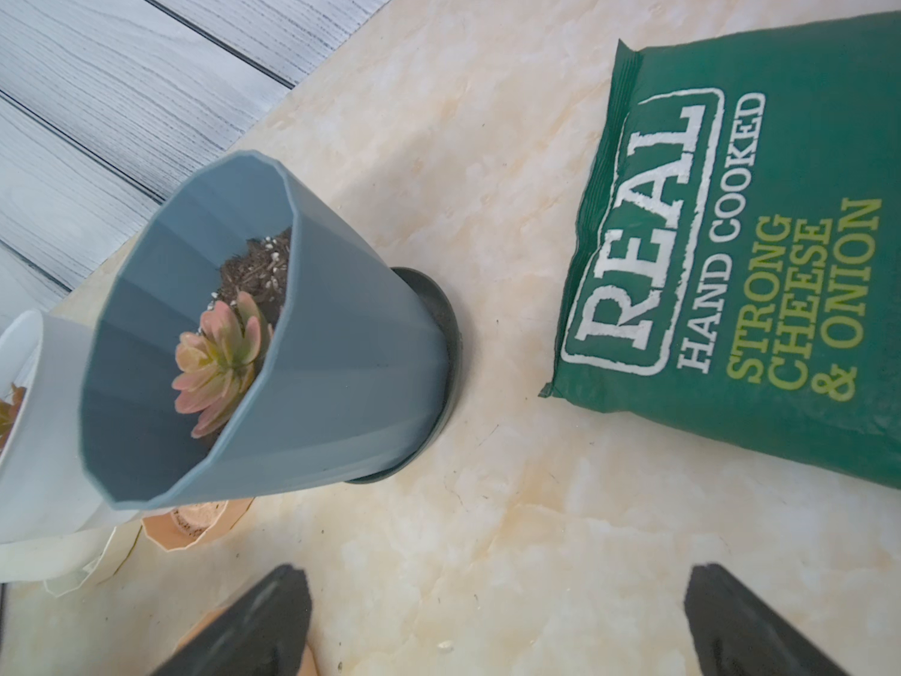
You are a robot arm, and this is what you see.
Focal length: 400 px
end effector move to the green crisp bag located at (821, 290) (L/R, U/D, F/B) (cm)	11.5 right, then 3.9 up, then 7.5 forward
the white pot located at (30, 497) distance (gripper tips) (cm)	26.6
the blue-grey pot located at (337, 412) horizontal offset from tool tip (cm)	6.4 left
forward distance from fingertips along the approach axis to the blue-grey pot located at (337, 412) (cm)	6.6
